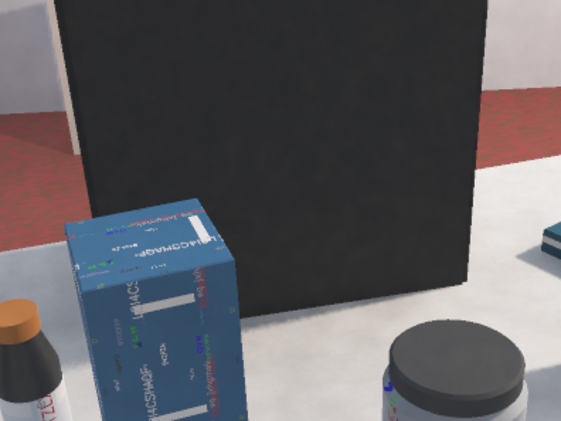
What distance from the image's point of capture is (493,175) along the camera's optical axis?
3.051 ft

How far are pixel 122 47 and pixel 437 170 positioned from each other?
0.880 feet

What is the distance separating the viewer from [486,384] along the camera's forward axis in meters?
0.42

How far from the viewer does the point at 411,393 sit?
0.43m

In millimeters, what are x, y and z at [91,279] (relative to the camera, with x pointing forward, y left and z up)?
(390, 90, -33)

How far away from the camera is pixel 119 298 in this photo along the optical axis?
390 millimetres

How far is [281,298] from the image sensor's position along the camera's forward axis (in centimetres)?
70.2

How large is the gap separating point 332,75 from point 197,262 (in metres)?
0.27

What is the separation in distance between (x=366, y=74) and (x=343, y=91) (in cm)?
2.1

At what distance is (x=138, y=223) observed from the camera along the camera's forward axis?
44.0 centimetres

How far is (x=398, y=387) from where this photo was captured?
0.44 metres

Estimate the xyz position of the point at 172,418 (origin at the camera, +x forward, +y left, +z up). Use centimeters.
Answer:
(43.1, 5.7, -11.0)

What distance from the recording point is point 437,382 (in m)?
0.43

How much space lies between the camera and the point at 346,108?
63.8 cm

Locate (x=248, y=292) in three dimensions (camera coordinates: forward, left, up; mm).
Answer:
(693, 27, -69)
